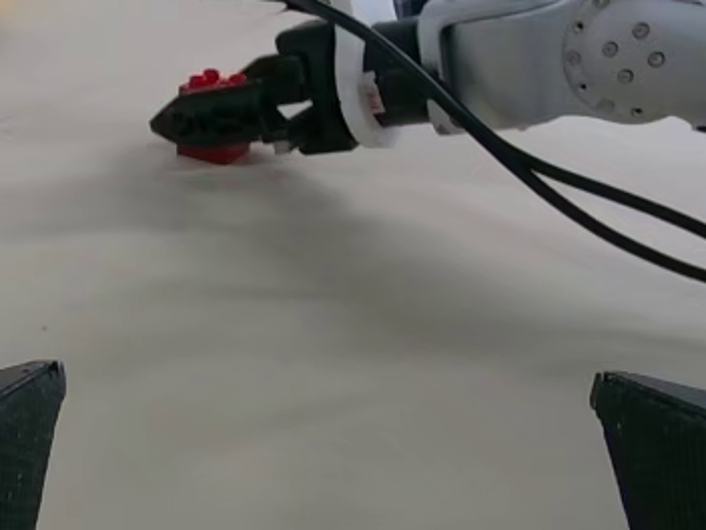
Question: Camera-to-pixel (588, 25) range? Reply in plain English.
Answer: 32.8 centimeters, roughly.

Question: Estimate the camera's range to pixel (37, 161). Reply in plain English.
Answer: Pixel (37, 161) sits about 42.3 centimeters away.

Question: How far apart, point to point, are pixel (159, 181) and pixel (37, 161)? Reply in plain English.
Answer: Roughly 7.2 centimeters in a straight line.

